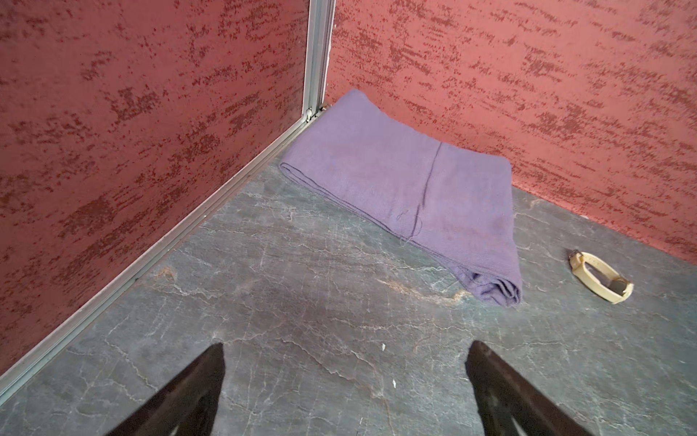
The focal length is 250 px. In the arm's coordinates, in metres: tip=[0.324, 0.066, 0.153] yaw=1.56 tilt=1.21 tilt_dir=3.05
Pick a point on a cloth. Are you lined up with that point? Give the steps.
Cloth: at (432, 189)
Where the gripper would land, going straight down: (308, 408)
Error right in the picture ~ 0.159 m
Error up in the picture ~ 0.249 m
Picture right, in the arm's axes = (cos(yaw), sin(yaw)) = (cos(1.56), sin(1.56)) = (0.011, 1.000)
Picture up, in the arm's axes = (-sin(yaw), cos(yaw)) = (-1.000, 0.011)
Move = error right * picture right + error up * picture up = 0.159 * (0.011, 1.000) + 0.249 * (-1.000, 0.011) = (-0.247, 0.162) m
New position = tip + move = (0.324, 0.066) + (-0.247, 0.162) = (0.077, 0.228) m
Length of the move = sqrt((-0.247)**2 + 0.162**2) = 0.295 m
Lined up (within 0.02 m)? 0.295 >= 0.02, so no
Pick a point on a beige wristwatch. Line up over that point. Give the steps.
Beige wristwatch: at (615, 293)
Where the gripper would land, going straight down: (308, 408)
Error right in the picture ~ 0.391 m
Error up in the picture ~ 0.118 m
Picture right, in the arm's axes = (cos(yaw), sin(yaw)) = (cos(1.56), sin(1.56)) = (0.011, 1.000)
Picture up, in the arm's axes = (-sin(yaw), cos(yaw)) = (-1.000, 0.011)
Move = error right * picture right + error up * picture up = 0.391 * (0.011, 1.000) + 0.118 * (-1.000, 0.011) = (-0.114, 0.392) m
New position = tip + move = (0.324, 0.066) + (-0.114, 0.392) = (0.210, 0.458) m
Length of the move = sqrt((-0.114)**2 + 0.392**2) = 0.408 m
Lined up before moving (within 0.02 m)? 0.408 >= 0.02, so no
